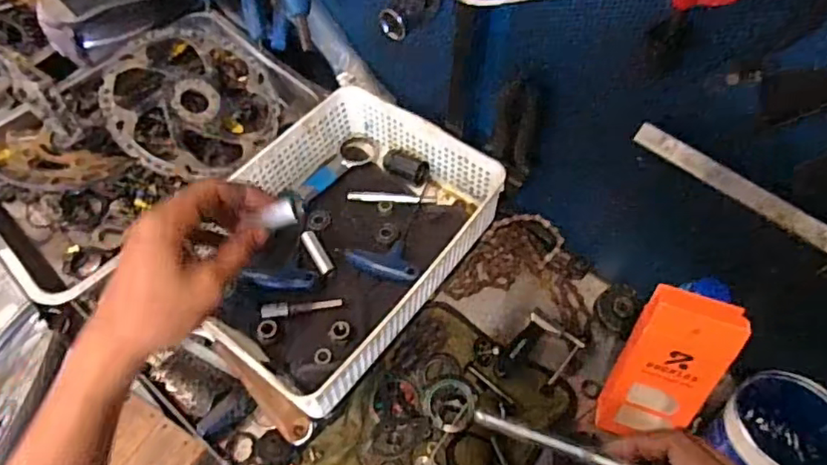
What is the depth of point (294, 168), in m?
0.619
